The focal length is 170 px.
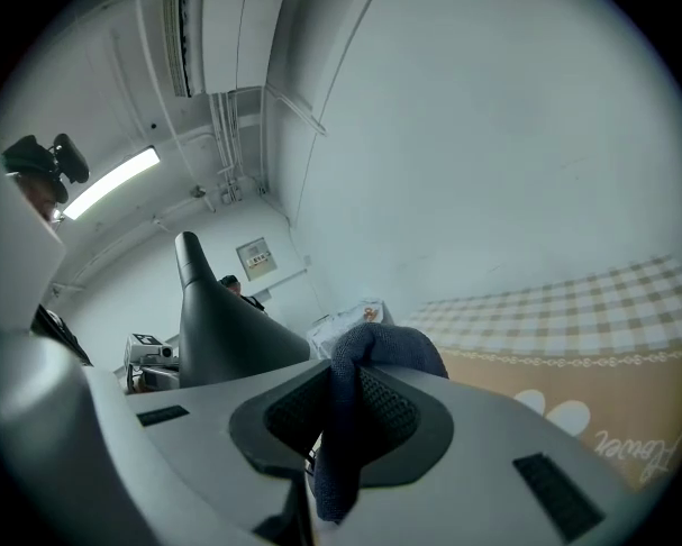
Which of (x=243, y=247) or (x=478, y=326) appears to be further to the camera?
(x=243, y=247)

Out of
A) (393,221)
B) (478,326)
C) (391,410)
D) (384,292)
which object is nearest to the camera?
(391,410)

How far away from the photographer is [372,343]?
0.095 m

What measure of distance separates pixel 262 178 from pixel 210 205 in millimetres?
906

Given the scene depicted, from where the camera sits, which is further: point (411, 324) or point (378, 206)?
point (378, 206)

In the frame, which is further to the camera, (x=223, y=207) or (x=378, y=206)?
(x=223, y=207)

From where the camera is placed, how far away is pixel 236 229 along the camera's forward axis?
2402 mm

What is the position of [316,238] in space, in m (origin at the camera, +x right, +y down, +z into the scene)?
(-0.284, -0.394, 1.919)

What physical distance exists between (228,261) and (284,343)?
2721 millimetres

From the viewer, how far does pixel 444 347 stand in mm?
428

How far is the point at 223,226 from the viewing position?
7.667ft

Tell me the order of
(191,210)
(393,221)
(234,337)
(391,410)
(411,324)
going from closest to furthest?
(391,410) < (234,337) < (411,324) < (393,221) < (191,210)

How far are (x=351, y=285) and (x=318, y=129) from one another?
1379 mm

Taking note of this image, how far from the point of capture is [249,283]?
2351 millimetres

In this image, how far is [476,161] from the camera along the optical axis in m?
0.430

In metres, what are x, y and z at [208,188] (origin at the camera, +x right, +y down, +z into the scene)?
(-1.920, -1.242, 1.965)

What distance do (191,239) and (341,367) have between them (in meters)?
0.306

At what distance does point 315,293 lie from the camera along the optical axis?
8.646ft

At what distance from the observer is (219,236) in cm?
229.3

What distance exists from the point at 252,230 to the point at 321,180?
169.3 centimetres

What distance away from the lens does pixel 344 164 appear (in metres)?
1.029

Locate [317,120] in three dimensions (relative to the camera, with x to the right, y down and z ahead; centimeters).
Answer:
(-17.8, -113.0, 101.5)

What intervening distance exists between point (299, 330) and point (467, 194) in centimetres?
251.8
